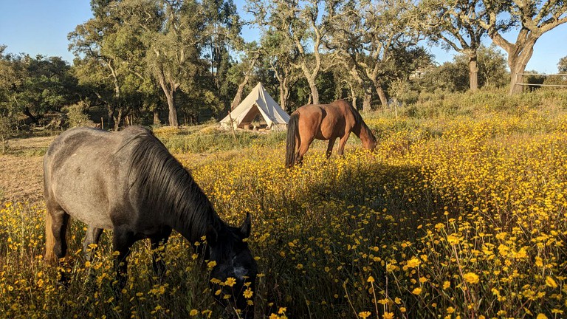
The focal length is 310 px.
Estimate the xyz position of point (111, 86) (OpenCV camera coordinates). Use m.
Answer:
(-20.69, -8.86, 37.84)

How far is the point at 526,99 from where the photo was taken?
1689 cm

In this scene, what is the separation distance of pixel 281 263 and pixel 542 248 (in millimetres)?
2286

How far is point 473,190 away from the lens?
190 inches

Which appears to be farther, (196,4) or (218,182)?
(196,4)

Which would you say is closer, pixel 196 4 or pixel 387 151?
pixel 387 151

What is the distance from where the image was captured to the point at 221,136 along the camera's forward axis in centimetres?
1831

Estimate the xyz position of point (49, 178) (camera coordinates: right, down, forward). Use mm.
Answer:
(-2970, 239, 3990)

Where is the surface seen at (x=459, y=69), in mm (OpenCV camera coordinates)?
(25800, -13252, 46000)

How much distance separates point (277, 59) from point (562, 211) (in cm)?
3816

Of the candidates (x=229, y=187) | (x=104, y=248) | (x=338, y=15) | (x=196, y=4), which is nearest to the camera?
(x=104, y=248)

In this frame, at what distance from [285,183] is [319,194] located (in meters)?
0.93

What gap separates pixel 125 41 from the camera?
110 ft

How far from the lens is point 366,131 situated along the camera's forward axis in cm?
1016

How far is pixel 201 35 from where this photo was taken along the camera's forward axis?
3281 cm

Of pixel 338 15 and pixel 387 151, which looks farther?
pixel 338 15

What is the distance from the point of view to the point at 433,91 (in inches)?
1845

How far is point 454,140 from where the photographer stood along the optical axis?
9531mm

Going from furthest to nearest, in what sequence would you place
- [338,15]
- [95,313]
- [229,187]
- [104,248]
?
[338,15] → [229,187] → [104,248] → [95,313]

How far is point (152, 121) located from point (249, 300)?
166 ft

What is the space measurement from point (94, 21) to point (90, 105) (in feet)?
33.8

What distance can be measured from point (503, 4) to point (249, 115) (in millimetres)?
20847

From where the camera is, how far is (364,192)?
19.5 feet
